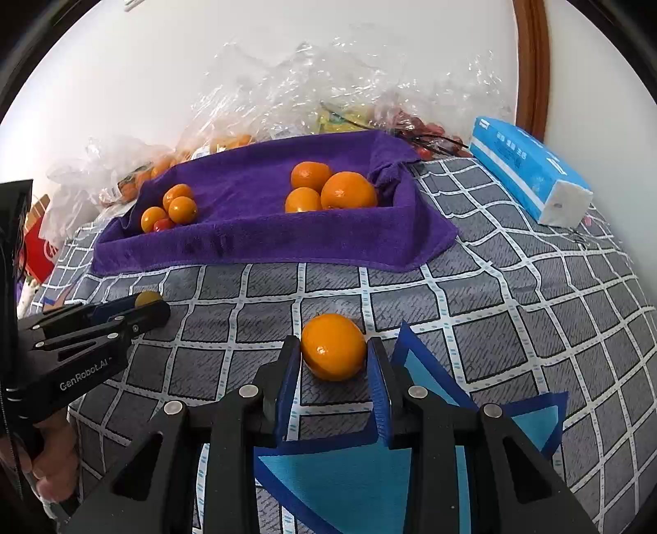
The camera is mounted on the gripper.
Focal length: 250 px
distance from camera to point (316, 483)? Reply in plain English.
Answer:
The depth is 82 mm.
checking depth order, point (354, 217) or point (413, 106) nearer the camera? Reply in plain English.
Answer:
Point (354, 217) is closer.
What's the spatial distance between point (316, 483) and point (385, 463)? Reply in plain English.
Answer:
Estimated: 31 mm.
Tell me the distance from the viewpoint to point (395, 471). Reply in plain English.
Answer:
The depth is 83 mm.
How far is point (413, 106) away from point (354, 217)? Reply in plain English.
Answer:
Roughly 299 mm.
